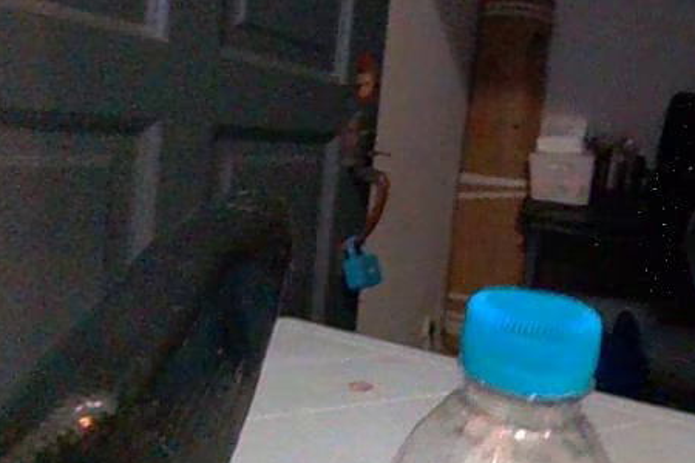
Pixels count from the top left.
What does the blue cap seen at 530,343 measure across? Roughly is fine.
~3 centimeters.
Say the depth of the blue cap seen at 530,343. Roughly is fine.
~12 centimeters.
